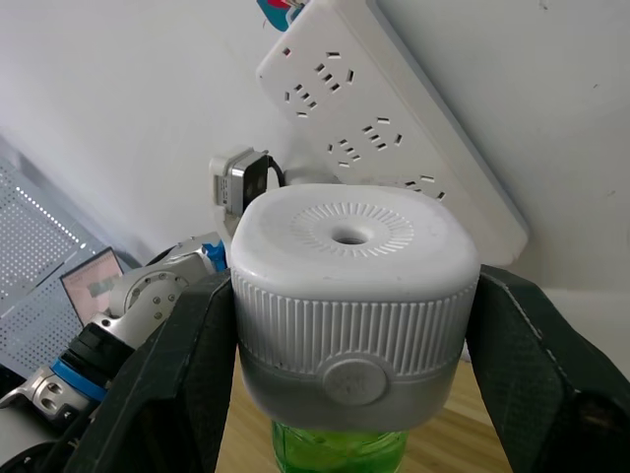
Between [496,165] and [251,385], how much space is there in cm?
19.1

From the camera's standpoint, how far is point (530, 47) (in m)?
0.167

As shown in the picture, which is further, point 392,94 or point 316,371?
point 392,94

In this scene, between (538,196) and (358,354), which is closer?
(358,354)

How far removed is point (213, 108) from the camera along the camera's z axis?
35.8cm

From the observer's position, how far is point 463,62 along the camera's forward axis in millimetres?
189

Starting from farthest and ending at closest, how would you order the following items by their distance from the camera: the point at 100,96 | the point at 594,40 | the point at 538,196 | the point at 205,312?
1. the point at 100,96
2. the point at 538,196
3. the point at 594,40
4. the point at 205,312

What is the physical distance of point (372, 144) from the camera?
0.727 feet

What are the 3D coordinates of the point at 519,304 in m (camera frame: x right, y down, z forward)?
(0.039, 0.013, 0.072)

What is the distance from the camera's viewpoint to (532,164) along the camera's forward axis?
205 mm

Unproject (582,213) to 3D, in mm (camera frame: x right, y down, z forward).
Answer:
(148, -14, 209)

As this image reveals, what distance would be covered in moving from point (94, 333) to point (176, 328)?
0.780ft

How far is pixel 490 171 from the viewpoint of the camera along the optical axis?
222 mm

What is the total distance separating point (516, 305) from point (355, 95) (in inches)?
6.27

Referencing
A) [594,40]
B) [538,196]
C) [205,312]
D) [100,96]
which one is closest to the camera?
[205,312]

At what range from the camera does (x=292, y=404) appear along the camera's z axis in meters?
0.083

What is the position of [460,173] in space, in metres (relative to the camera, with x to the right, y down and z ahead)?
(0.082, -0.036, 0.217)

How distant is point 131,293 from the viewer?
0.900 feet

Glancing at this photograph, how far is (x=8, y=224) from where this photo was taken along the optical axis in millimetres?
1066

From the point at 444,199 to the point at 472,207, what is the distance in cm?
1.7

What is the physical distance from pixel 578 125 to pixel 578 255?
90 millimetres

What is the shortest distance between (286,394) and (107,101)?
0.527 metres

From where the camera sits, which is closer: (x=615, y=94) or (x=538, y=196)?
(x=615, y=94)
